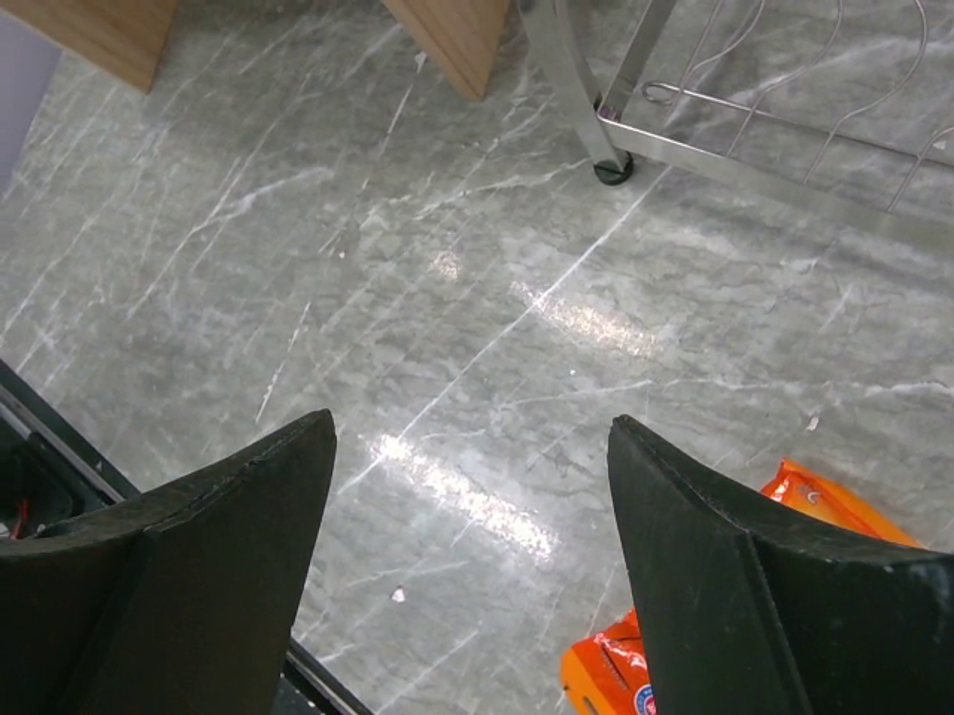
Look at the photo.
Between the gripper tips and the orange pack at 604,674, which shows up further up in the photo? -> The gripper tips
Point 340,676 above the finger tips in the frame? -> No
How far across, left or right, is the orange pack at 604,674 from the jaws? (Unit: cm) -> Right by 6.5 cm
